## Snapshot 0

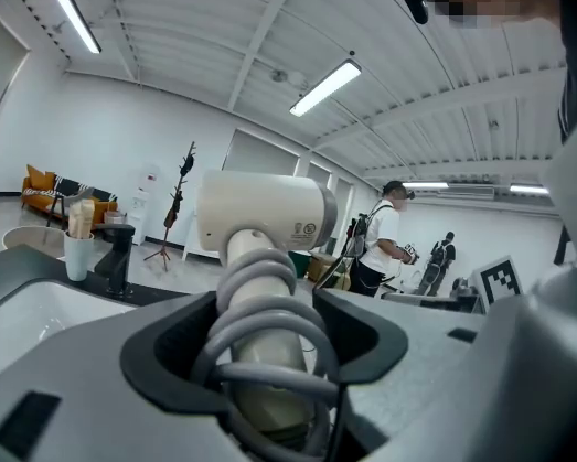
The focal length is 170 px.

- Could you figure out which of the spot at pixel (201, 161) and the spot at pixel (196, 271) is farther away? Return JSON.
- {"result": "spot at pixel (201, 161)"}
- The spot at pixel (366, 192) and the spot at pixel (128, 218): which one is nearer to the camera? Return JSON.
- {"result": "spot at pixel (128, 218)"}
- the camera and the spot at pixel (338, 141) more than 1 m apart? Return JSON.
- {"result": true}
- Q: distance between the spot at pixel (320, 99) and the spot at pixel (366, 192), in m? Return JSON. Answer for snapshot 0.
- {"result_m": 3.91}
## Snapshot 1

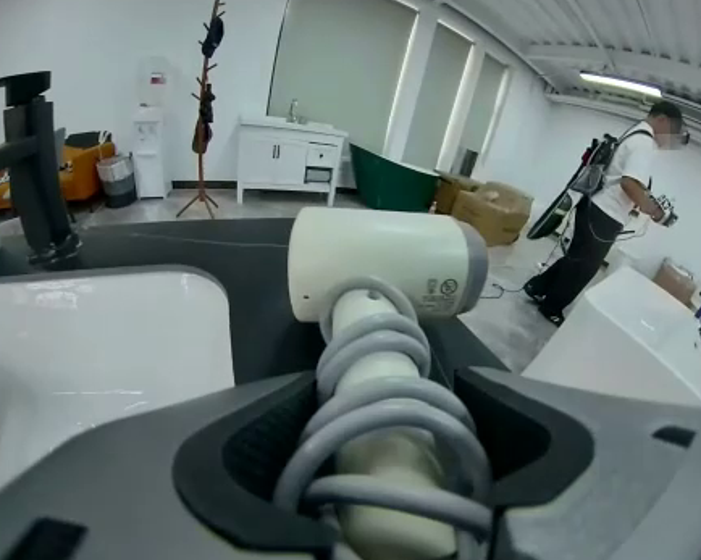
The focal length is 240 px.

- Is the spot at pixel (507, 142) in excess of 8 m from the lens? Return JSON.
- {"result": false}
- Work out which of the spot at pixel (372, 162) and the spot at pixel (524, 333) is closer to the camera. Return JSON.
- {"result": "spot at pixel (524, 333)"}
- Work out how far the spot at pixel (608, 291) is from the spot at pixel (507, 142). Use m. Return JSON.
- {"result_m": 4.19}
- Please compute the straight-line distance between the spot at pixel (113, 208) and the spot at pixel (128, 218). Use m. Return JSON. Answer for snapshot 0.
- {"result_m": 0.42}
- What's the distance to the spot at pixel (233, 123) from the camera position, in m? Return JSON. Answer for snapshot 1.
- {"result_m": 2.22}
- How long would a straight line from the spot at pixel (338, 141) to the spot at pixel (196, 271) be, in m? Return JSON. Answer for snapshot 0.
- {"result_m": 3.31}
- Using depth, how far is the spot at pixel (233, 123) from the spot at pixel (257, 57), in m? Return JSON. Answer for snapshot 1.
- {"result_m": 0.75}
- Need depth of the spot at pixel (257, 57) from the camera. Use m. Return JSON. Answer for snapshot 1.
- {"result_m": 1.89}
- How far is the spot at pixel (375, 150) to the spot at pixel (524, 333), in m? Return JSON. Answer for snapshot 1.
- {"result_m": 2.88}
